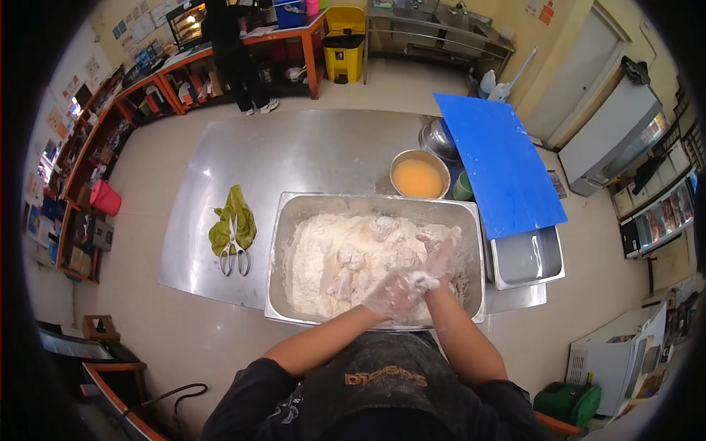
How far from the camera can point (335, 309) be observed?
56.3 cm

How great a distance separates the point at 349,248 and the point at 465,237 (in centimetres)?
32.9

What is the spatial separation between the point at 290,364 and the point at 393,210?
45.3cm

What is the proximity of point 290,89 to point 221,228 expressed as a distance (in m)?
1.933

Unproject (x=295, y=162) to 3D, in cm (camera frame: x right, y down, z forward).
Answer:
(-25.9, -20.8, 76.9)

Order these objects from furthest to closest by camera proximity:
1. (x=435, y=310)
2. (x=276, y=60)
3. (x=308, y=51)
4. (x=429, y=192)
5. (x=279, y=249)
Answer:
1. (x=276, y=60)
2. (x=308, y=51)
3. (x=429, y=192)
4. (x=279, y=249)
5. (x=435, y=310)

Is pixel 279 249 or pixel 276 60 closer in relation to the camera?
pixel 279 249

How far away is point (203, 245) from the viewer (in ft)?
2.071

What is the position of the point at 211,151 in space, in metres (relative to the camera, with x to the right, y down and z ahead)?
(-0.686, -0.306, 0.790)

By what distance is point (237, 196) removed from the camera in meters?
0.683

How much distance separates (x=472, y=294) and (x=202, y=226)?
89.6 cm

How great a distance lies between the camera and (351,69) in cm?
204.5

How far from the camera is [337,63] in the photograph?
77.15 inches

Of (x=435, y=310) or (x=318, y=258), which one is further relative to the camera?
(x=318, y=258)

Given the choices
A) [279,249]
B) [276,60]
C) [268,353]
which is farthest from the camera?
[276,60]

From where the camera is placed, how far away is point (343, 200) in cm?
57.7

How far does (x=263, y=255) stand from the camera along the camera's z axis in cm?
64.7

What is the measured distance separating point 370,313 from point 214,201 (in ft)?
2.249

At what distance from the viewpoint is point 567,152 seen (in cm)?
199.5

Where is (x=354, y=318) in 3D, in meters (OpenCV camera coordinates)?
(-0.023, 0.169, 0.367)

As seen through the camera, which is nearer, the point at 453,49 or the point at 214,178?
the point at 214,178

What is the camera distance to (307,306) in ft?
1.788

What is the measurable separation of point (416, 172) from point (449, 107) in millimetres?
319
